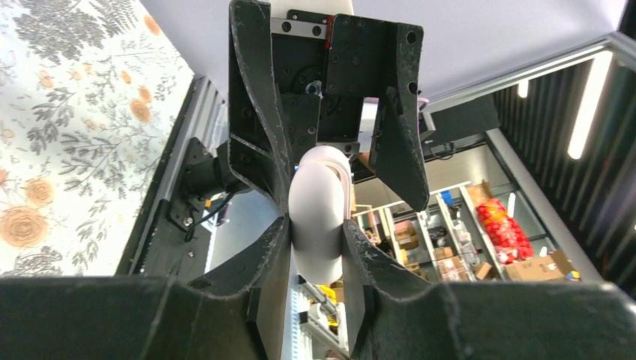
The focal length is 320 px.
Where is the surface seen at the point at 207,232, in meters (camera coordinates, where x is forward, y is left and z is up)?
(0.580, 0.202, -0.089)

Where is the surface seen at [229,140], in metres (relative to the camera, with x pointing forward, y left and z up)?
(0.198, 0.055, 0.026)

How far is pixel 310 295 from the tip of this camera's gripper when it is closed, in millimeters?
859

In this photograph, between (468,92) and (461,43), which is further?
(468,92)

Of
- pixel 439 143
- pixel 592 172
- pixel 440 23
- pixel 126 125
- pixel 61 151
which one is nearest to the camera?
pixel 61 151

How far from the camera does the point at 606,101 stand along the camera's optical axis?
2671 mm

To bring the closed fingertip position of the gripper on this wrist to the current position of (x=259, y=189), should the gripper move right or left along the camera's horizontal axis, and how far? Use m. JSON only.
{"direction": "left", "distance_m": 0.032}

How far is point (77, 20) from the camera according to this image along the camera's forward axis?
17.72 inches

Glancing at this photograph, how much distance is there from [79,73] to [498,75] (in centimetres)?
88.8

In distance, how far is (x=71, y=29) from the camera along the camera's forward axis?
436mm

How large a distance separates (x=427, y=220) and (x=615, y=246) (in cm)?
193.3

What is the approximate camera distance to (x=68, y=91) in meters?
0.403

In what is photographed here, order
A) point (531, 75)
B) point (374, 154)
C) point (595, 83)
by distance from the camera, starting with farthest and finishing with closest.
point (595, 83) > point (531, 75) > point (374, 154)

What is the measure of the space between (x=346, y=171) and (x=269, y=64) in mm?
79

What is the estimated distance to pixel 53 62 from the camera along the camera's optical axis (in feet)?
1.297

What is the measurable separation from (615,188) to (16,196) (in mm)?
3961

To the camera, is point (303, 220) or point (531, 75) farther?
point (531, 75)

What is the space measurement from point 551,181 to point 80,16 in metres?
4.726

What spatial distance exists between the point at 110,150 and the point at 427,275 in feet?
13.223

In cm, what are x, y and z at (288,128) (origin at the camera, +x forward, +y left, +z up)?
(21.7, 2.1, 3.7)

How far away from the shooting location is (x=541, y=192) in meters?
4.108

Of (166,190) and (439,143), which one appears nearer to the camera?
(166,190)

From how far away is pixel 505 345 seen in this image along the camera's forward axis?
0.098 feet

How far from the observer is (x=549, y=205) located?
4.003 metres

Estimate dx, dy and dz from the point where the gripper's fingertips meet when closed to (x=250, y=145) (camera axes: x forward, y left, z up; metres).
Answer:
(0.040, 0.038, 0.041)

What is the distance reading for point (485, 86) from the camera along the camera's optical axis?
822mm

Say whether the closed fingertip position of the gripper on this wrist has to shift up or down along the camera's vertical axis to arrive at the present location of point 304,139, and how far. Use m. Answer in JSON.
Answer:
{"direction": "up", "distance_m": 0.049}
